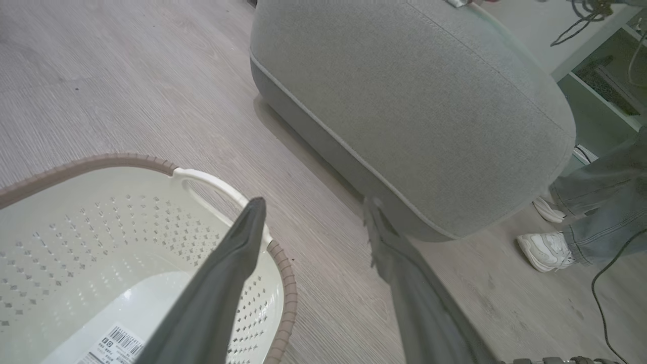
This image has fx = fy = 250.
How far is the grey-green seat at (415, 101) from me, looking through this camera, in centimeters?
Somewhere near 36.9cm.
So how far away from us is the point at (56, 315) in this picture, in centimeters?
About 23.5cm from the camera.
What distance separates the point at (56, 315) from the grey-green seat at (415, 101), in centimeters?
roughly 50.2cm
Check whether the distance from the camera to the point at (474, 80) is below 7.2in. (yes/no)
No.
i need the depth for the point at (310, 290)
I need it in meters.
Close to 0.389m.
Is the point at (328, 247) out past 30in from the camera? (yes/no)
No.
